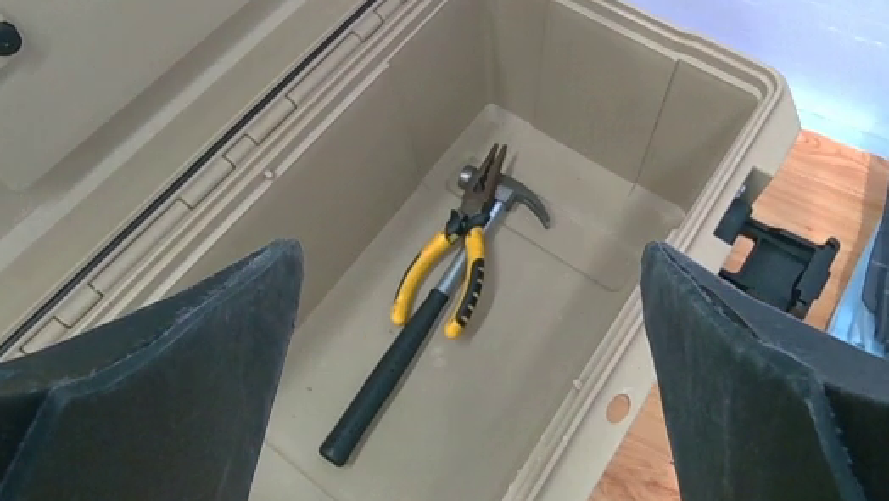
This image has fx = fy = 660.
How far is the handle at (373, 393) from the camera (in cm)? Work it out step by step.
Physical span: about 13.2 cm
Opposite edges: (330, 459), (441, 292)
Span in the image = sqrt((441 - 330)^2 + (459 - 292)^2) = 201 px
Depth = focal length * physical span / span in the image = 660 * 13.2 / 201 = 43.3 cm
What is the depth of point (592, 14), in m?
0.428
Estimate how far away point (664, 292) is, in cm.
13.1
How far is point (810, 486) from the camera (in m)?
0.070
